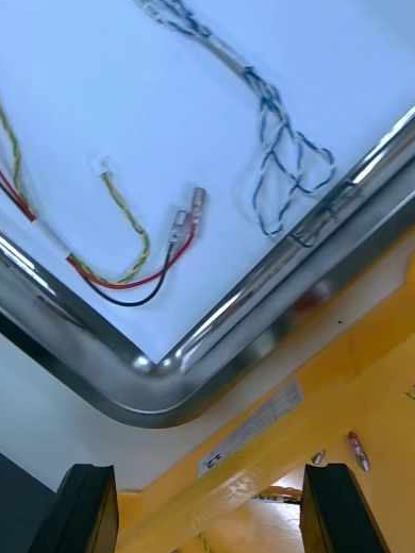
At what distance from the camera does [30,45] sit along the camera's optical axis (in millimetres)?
183

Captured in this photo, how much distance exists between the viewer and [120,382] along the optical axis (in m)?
0.215

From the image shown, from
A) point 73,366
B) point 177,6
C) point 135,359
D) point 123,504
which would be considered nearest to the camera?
point 177,6

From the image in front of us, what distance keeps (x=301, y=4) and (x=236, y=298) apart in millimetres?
130

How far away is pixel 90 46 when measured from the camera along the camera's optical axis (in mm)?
180

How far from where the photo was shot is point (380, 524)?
254 mm

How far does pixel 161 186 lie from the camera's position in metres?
0.198

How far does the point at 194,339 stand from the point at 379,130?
0.434 ft

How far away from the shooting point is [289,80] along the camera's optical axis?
6.93 inches

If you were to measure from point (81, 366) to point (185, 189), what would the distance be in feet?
0.329

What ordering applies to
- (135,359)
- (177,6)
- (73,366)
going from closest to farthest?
(177,6), (73,366), (135,359)

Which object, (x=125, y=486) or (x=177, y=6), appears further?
(x=125, y=486)

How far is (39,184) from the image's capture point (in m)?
0.205

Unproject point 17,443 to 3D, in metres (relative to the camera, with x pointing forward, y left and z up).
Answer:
(0.271, 0.123, -0.108)

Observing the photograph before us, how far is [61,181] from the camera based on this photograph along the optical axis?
0.666 feet

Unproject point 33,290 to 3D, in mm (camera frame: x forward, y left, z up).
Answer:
(215, 89, -7)

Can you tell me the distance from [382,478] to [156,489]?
131 mm

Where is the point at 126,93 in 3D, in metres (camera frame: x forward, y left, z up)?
(0.185, 0.036, 0.082)

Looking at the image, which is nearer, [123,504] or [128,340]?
[128,340]

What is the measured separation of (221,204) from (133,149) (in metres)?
0.048

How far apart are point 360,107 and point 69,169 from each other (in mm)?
135

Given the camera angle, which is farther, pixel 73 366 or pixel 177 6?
pixel 73 366

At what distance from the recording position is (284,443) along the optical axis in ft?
0.531
